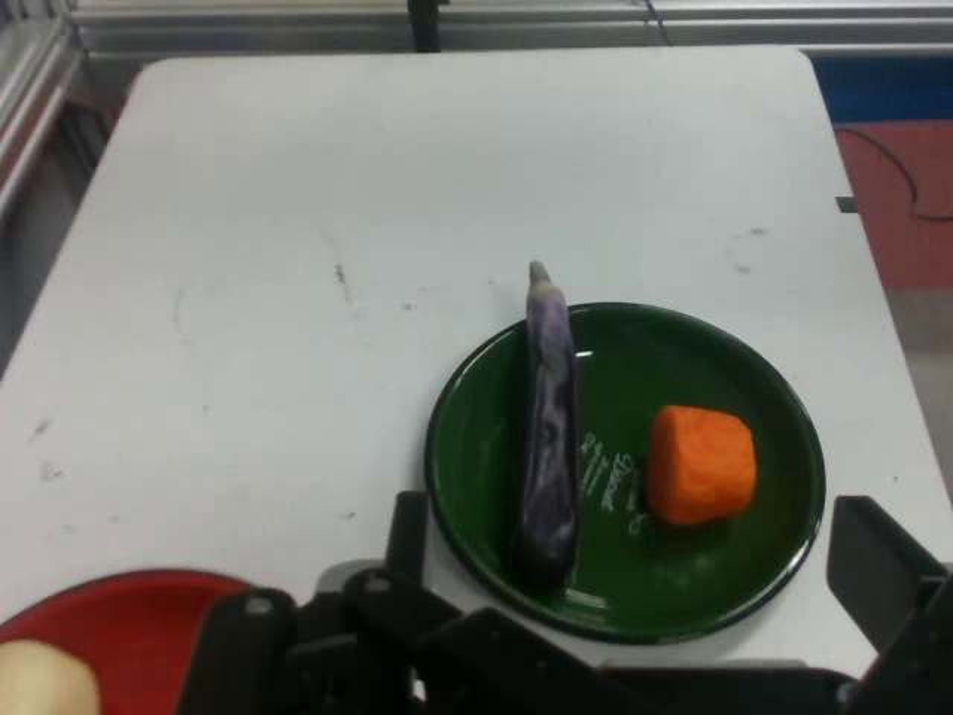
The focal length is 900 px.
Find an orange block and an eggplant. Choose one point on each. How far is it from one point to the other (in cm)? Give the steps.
Orange block: at (703, 464), depth ~ 47.4 cm
Eggplant: at (545, 426), depth ~ 51.0 cm
Offset across the image ~ 8.2 cm
Depth offset = 51.0 - 47.4 = 3.6 cm
Total distance = sqrt(offset across the image**2 + depth offset**2) = sqrt(8.2**2 + 3.6**2) = 9.0 cm
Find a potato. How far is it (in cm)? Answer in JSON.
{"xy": [42, 681], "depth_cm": 41.4}
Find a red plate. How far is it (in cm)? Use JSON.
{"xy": [143, 618], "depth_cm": 46.9}
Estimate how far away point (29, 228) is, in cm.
98.3
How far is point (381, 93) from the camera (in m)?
0.796
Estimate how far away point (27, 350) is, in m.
0.617
